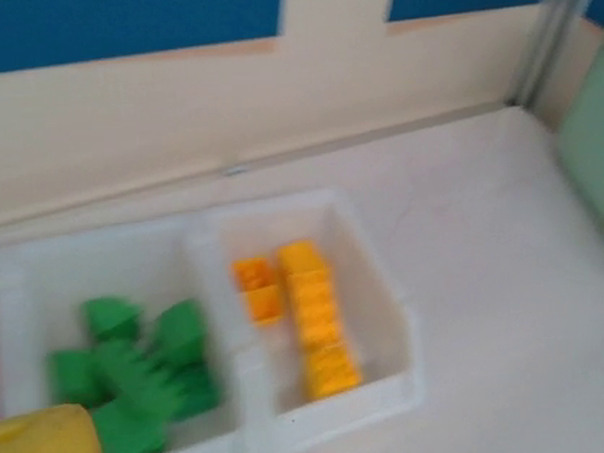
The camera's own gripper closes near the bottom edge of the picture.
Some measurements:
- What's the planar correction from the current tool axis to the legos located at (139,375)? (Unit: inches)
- left by 6.1 inches, then down by 7.0 inches
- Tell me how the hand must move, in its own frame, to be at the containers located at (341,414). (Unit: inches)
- left by 0.9 inches, then down by 7.9 inches, then forward by 8.3 inches
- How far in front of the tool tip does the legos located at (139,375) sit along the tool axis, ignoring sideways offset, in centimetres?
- ~22.0 centimetres
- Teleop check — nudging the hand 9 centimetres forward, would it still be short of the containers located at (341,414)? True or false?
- true
